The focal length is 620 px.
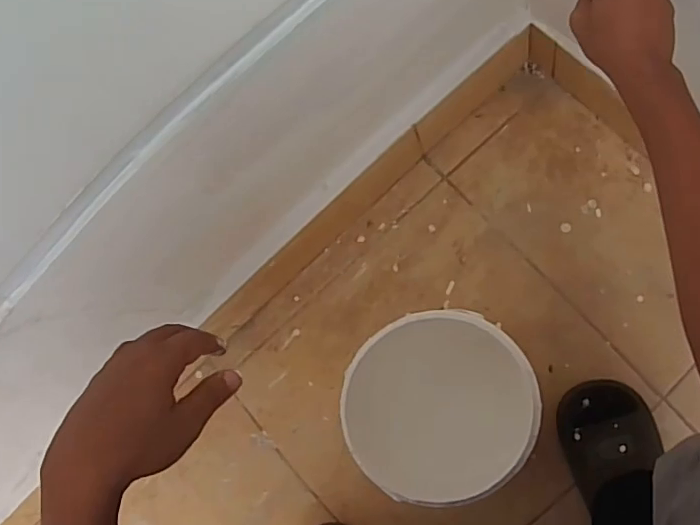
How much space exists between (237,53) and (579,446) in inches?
21.62

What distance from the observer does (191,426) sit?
1.181 feet

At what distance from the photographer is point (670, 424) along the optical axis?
25.89 inches

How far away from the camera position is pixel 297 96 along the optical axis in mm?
556

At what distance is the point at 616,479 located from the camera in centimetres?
60.4

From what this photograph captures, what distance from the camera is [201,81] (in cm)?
46.8

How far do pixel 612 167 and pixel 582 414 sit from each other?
12.55 inches

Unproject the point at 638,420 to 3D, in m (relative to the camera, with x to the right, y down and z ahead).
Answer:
(0.325, 0.189, 0.637)

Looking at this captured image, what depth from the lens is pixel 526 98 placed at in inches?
30.97

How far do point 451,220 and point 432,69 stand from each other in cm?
21.0

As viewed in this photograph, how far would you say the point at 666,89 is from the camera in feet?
1.276

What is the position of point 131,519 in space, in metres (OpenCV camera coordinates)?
(-0.320, 0.377, 0.803)

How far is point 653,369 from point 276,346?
1.579 ft

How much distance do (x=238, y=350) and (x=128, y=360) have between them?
0.464 m

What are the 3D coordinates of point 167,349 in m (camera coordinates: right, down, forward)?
(-0.116, 0.057, 0.379)

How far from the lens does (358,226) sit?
81.2 cm

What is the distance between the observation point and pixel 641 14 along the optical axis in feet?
1.304
